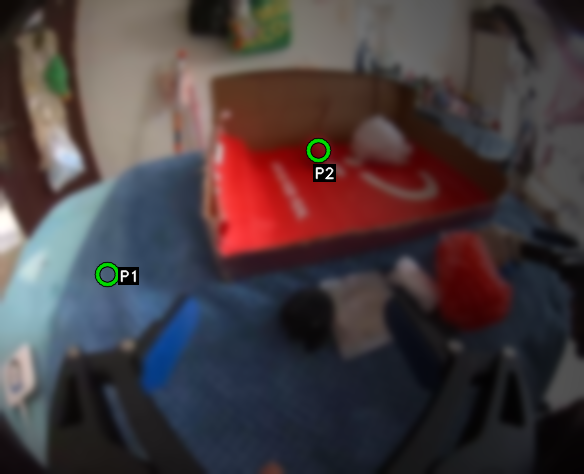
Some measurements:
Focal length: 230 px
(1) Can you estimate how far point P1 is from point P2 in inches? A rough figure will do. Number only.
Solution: 12
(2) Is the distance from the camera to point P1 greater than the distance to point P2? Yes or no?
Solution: No.
